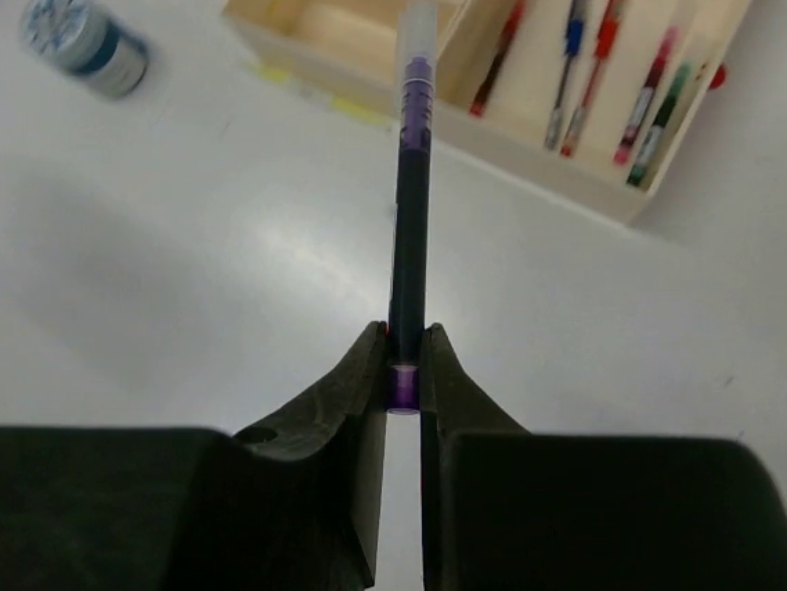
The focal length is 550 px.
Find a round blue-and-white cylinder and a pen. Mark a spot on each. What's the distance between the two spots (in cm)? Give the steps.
Round blue-and-white cylinder: pixel (69, 31), depth ≈ 42.4 cm
Pen: pixel (576, 21), depth ≈ 41.8 cm
Offset across the image ≈ 39.7 cm
Depth offset = 42.4 − 41.8 = 0.6 cm
Distance = √(offset across the image² + depth offset²) = √(39.7² + 0.6²) = 39.7 cm
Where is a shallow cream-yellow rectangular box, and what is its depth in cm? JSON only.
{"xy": [318, 3], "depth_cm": 46.7}
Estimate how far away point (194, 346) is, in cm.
43.3
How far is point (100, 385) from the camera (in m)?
0.44
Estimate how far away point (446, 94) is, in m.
0.40
